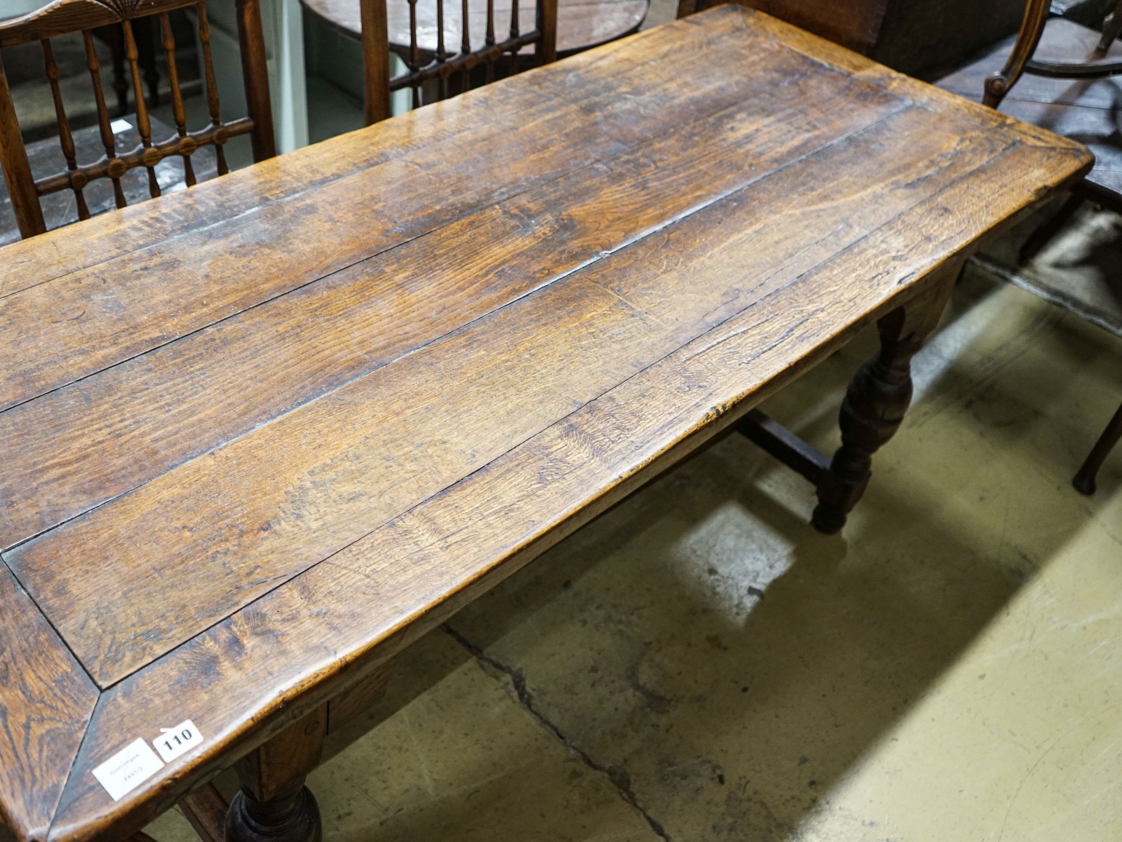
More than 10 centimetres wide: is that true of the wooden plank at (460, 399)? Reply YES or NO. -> YES.
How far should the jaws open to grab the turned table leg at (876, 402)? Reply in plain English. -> About 11 centimetres.
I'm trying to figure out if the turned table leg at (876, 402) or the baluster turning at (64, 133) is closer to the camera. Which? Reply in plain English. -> Closer: the baluster turning
